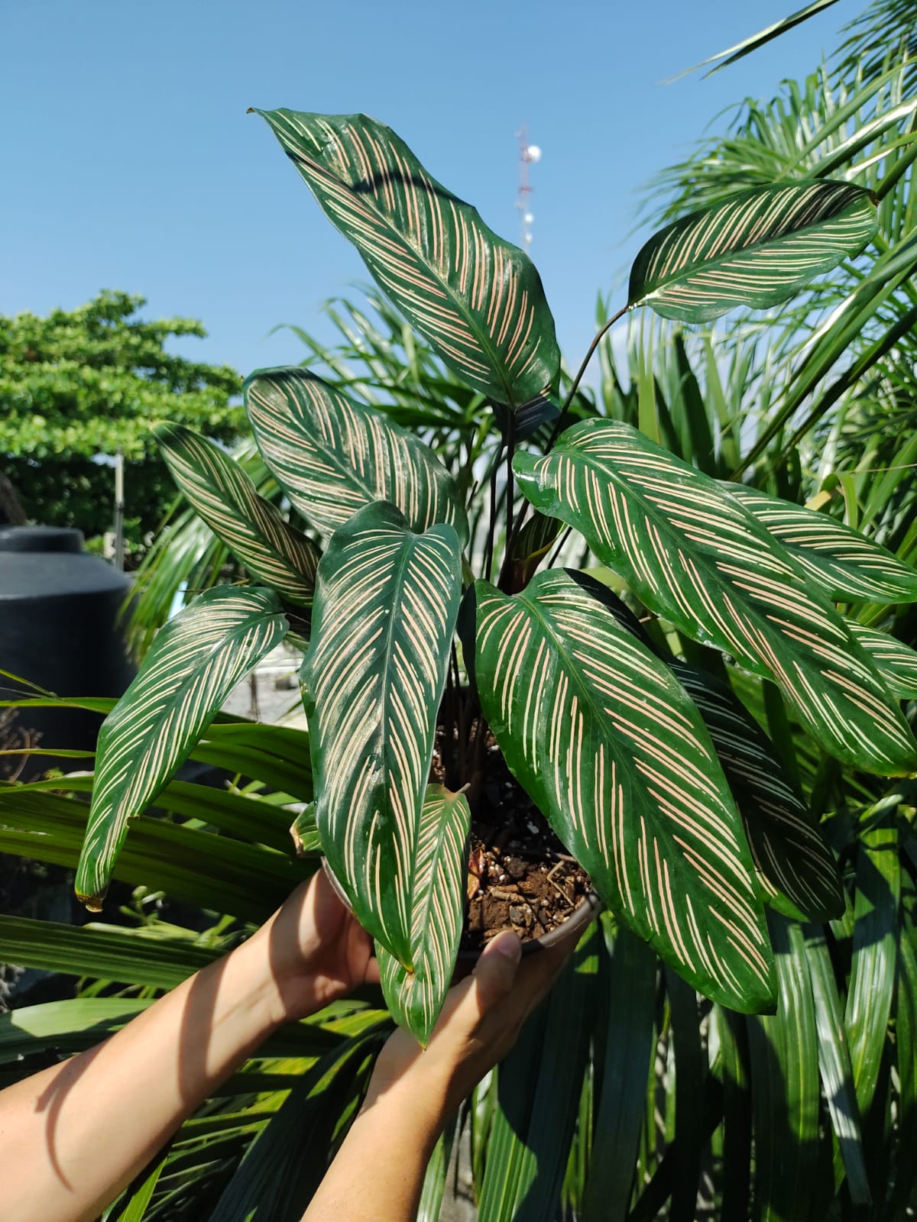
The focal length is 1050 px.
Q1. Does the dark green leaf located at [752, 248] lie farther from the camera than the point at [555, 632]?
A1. Yes.

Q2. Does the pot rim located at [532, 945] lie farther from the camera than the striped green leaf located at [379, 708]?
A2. Yes.

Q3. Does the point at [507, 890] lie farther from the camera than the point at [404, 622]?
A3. Yes.

